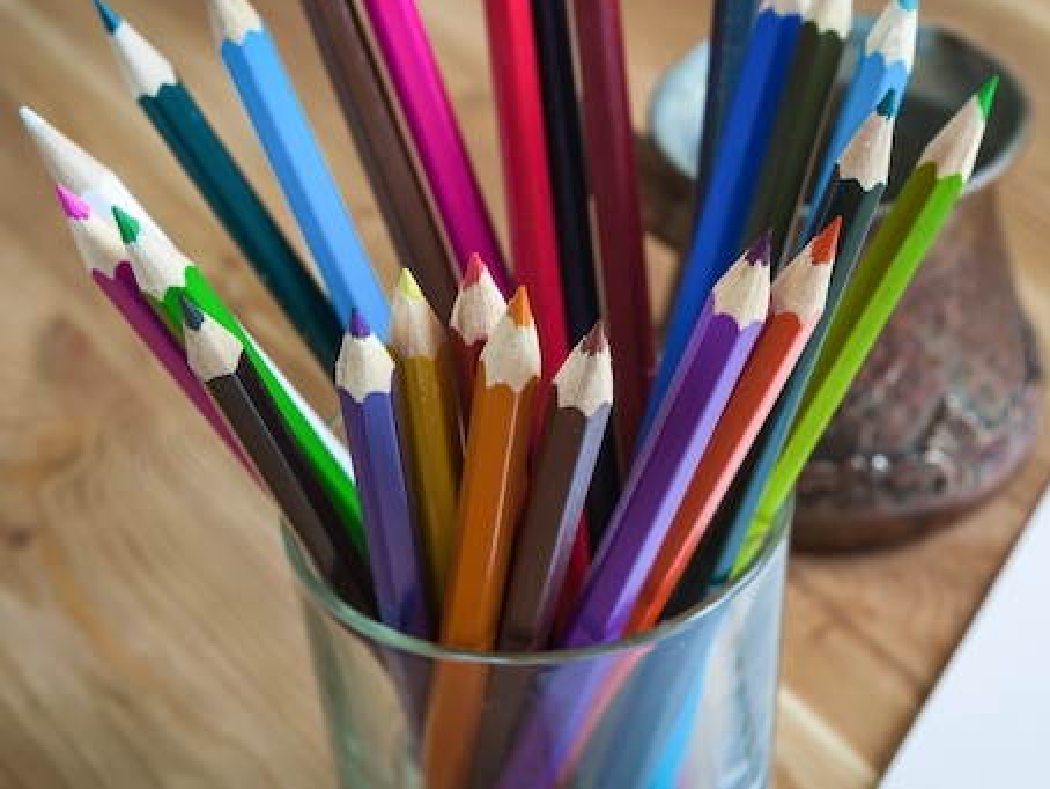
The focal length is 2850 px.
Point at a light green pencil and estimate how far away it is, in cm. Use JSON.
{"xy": [877, 295], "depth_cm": 41.4}
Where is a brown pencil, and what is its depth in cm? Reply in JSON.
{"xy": [366, 109], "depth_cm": 43.8}
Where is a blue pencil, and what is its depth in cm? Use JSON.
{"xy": [741, 153], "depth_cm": 44.4}
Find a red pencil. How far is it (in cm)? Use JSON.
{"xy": [609, 151], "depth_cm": 45.5}
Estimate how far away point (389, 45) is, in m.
0.44
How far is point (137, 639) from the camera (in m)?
0.53
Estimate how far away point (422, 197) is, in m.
0.44
